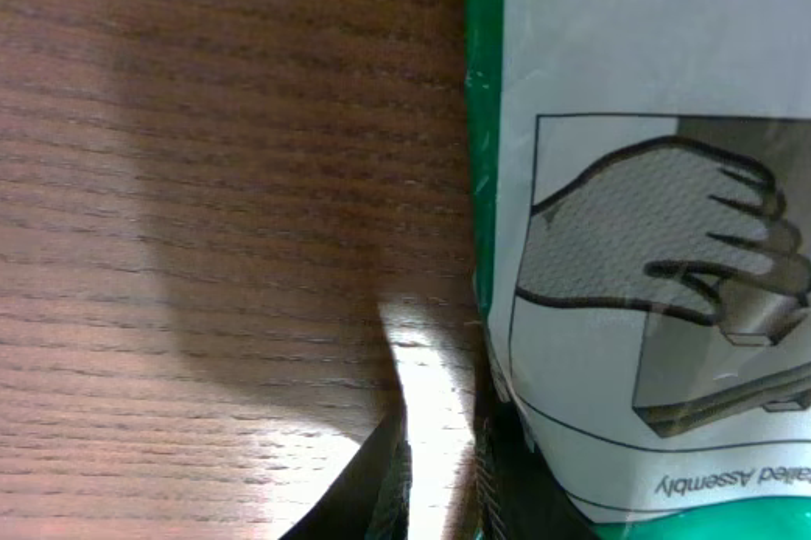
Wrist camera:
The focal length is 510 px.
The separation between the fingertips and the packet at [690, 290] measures 2.1 inches.
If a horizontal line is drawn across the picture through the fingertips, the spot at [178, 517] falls below it.
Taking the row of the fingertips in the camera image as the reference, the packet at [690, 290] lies above it.
